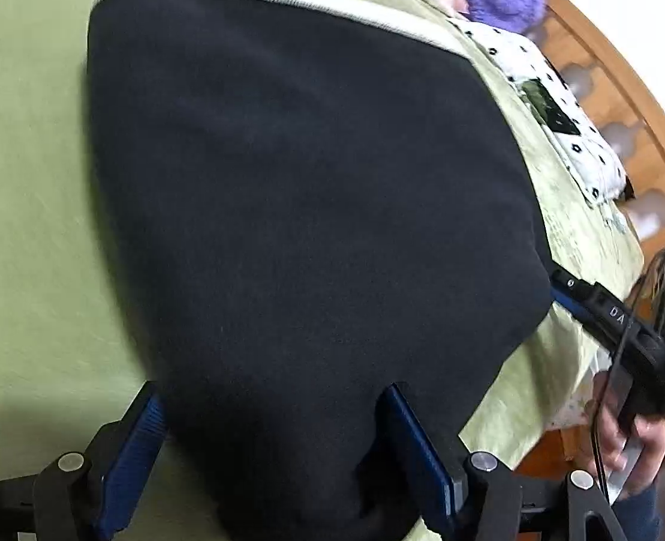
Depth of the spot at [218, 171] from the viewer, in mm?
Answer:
132
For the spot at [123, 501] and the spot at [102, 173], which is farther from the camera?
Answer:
spot at [102, 173]
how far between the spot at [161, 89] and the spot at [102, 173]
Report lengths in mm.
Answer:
44
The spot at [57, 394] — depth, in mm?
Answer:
95
